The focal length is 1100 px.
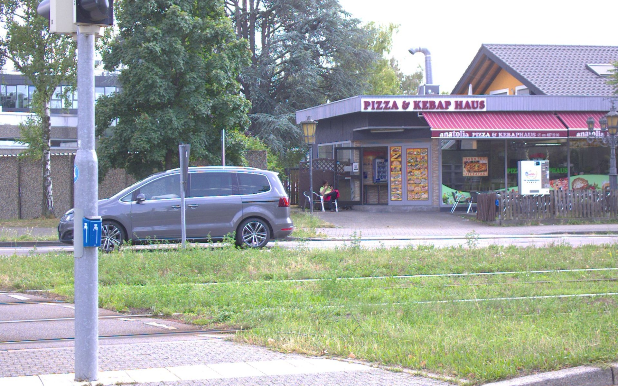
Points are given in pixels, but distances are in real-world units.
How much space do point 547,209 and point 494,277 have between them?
1829 centimetres

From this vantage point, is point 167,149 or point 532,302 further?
point 167,149

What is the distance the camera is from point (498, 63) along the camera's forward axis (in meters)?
51.4

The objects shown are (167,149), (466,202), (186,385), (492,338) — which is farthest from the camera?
(466,202)

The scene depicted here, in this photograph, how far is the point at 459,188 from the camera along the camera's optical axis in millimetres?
38191

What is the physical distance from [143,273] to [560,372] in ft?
28.6

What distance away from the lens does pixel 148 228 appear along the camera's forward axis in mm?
21890

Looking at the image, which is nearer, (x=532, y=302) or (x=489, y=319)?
(x=489, y=319)

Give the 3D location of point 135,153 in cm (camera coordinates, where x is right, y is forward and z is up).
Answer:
(-521, 3348, 107)

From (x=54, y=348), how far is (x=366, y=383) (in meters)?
3.10

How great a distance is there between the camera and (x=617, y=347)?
8156mm

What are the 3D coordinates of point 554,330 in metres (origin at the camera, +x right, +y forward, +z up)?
(2.17, 9.67, -1.24)

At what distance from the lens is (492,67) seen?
169ft

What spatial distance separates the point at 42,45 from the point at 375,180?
13107 mm

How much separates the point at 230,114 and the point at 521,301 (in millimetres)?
21980

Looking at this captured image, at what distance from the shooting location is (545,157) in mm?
38647

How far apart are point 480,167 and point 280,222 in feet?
56.5

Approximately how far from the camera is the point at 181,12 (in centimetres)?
3215

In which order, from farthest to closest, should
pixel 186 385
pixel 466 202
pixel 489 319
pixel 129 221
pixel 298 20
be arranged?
pixel 298 20 → pixel 466 202 → pixel 129 221 → pixel 489 319 → pixel 186 385

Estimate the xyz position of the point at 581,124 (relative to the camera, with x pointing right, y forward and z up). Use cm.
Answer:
(923, 3702, 215)

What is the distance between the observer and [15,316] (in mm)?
11564

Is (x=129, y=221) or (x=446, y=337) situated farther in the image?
(x=129, y=221)

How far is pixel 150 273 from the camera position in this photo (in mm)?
15464
